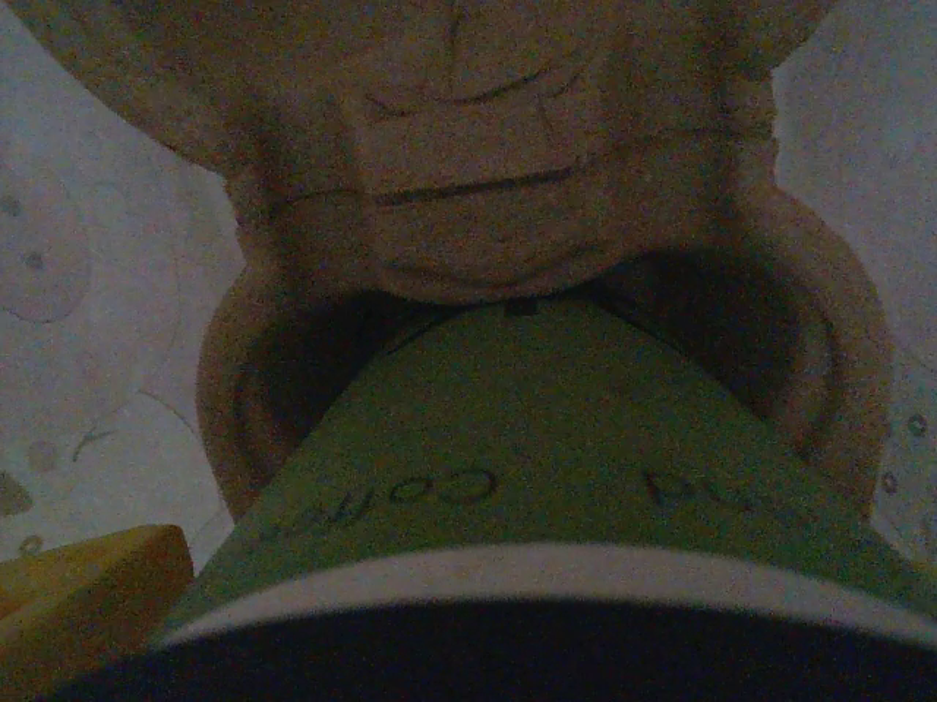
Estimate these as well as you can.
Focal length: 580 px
For the fingertips to meet the pulp carrier at (483,161), what sideways, vertical and forward/back shift is required? No need to be exact.
Answer: 1 millimetre to the right, 60 millimetres up and 14 millimetres forward in the gripper frame.
What is the lateral distance, with direction, from the gripper tips to the takeout coffee at (540,424)? No need to be exact.
Answer: Something like 7 millimetres to the right.
quick one: wrist camera frame, up or down for the fingers to point at the takeout coffee at (540,424)
Answer: Move the hand up.
